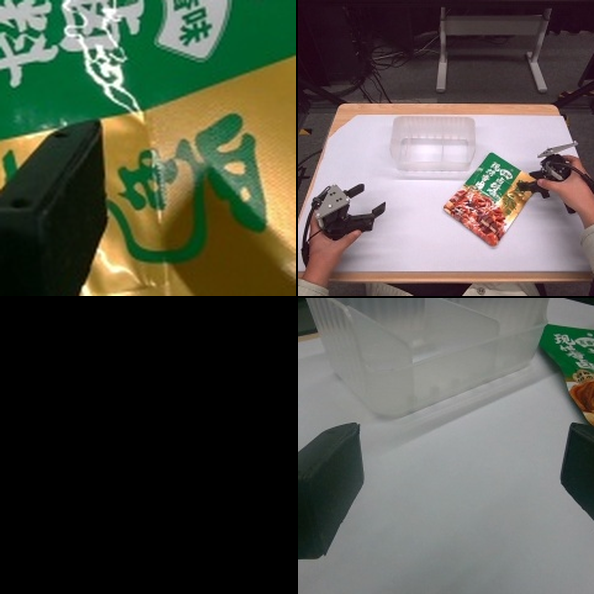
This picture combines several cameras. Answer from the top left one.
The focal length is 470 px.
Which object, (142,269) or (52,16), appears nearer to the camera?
(142,269)

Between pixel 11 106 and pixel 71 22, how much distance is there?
0.030 metres

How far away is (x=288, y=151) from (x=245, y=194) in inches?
0.55

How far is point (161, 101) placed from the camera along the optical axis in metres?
0.123

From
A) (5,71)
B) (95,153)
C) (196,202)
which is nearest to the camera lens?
(95,153)

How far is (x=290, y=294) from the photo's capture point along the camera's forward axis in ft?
0.316

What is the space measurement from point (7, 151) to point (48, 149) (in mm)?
52

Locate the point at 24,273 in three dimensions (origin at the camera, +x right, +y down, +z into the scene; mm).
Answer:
(-17, 17, 69)

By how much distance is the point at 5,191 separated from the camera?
0.073 metres

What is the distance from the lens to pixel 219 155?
0.367ft

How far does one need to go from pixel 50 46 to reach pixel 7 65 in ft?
0.045

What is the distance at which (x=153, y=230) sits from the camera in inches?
4.58

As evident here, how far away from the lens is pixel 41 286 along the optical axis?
2.72 inches

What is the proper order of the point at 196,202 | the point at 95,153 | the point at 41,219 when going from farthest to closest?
the point at 196,202 → the point at 95,153 → the point at 41,219

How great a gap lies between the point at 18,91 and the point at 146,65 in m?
0.038

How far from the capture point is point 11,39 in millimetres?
141

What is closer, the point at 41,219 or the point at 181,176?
the point at 41,219

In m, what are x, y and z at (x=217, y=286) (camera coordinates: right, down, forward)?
(0.016, 0.031, 0.105)

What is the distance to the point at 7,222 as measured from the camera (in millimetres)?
68

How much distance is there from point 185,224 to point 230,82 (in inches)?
1.43

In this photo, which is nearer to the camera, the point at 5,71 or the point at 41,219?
the point at 41,219

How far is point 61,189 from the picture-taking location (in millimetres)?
74

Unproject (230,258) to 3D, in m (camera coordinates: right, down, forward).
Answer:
(0.019, 0.025, 0.105)
